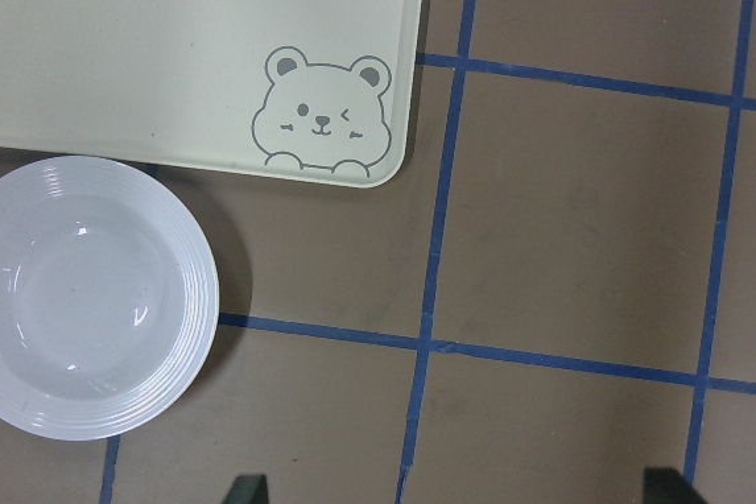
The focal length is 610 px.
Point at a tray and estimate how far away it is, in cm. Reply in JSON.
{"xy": [140, 54], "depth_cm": 50.8}
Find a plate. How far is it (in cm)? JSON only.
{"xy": [81, 296], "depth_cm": 50.6}
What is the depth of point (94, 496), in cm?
51.5
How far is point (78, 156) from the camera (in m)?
0.480
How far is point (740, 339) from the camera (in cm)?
52.1
